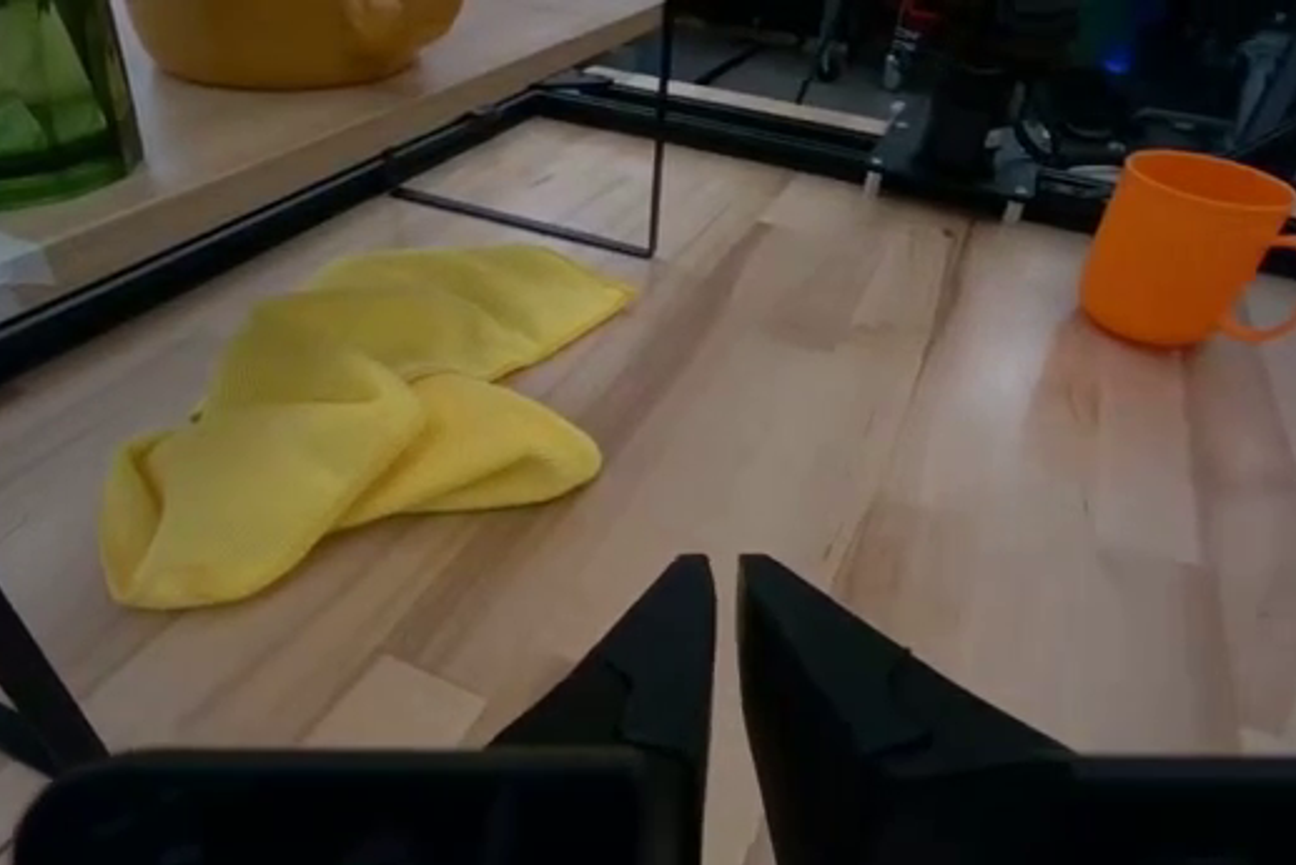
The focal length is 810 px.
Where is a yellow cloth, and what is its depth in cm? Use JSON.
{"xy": [357, 427], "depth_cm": 29.8}
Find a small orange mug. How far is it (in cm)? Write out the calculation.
Pixel: (1196, 214)
Edges: (1184, 344), (1243, 165)
Size in the image = √((1243 − 1184)² + (344 − 165)²) = 188 px
Actual size ≈ 10.6 cm
Depth = focal length × actual size ÷ size in the image = 810 × 10.6 ÷ 188 = 45.7 cm
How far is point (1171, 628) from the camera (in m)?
0.315
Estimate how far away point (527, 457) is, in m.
0.325
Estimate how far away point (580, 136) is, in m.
0.705
